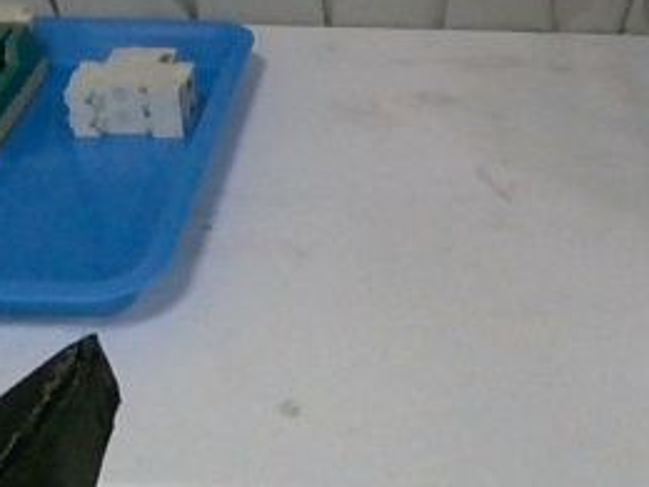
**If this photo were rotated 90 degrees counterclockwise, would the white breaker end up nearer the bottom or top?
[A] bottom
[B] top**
A

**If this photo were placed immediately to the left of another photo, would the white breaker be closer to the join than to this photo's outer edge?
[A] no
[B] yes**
A

